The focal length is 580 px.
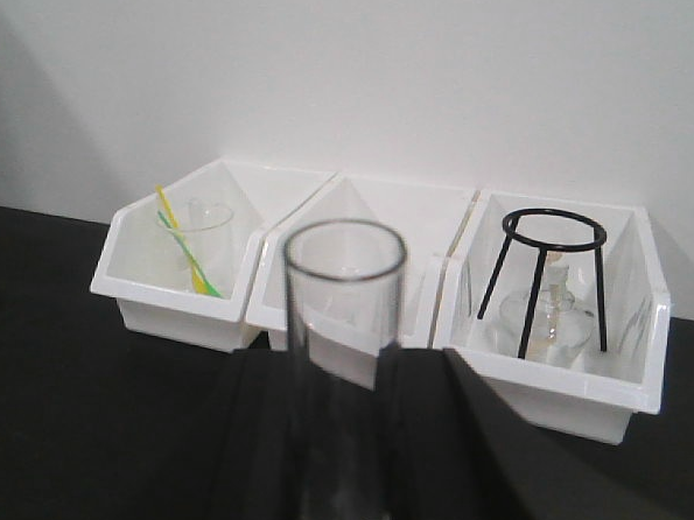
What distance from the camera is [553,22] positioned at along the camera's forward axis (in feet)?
1.710

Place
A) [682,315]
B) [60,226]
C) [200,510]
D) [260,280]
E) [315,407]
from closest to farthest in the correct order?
[200,510] < [315,407] < [260,280] < [682,315] < [60,226]

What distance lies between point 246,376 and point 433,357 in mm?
34

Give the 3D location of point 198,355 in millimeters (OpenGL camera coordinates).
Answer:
(-136, -87, -535)

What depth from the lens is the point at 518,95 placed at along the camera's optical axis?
557 millimetres

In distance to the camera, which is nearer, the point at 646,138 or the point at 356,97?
the point at 646,138

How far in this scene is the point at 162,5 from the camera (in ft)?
2.099

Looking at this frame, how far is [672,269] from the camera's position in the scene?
1.910ft

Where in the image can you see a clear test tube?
[344,327]

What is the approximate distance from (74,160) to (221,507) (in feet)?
2.654

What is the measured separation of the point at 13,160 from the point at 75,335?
1.290ft

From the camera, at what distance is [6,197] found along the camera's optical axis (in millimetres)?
852

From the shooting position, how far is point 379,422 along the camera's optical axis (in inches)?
3.85

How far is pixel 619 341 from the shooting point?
509 millimetres

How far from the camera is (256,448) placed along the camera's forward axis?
84 millimetres

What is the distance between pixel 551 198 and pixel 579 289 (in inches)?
4.50

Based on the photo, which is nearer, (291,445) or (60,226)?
(291,445)

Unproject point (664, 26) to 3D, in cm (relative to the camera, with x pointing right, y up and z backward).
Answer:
(27.2, 20.1, -49.5)
